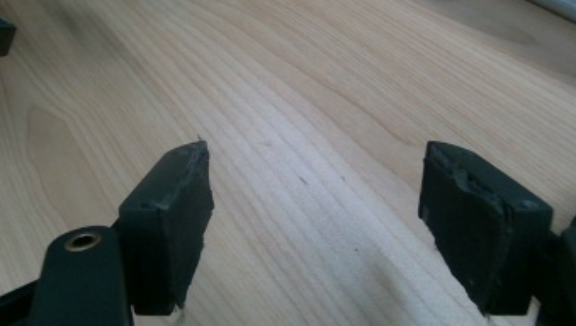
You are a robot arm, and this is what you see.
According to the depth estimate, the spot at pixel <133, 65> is 20.4 centimetres from the camera.
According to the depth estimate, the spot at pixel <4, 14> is 23.6 centimetres from the camera.
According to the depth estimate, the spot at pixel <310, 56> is 19.6 centimetres from the camera.
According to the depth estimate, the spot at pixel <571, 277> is 6.0 centimetres from the camera.
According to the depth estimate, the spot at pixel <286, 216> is 15.5 centimetres from the camera.
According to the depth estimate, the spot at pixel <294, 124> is 17.6 centimetres from the camera.
